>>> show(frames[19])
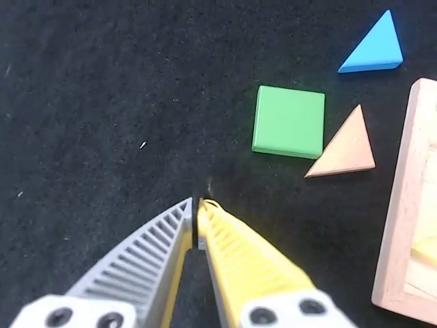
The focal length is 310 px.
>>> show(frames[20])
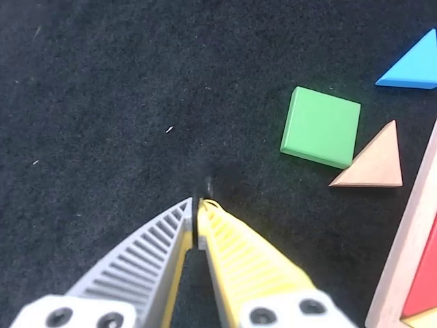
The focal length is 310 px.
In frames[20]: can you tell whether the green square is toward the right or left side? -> right
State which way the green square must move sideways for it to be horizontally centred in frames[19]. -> left
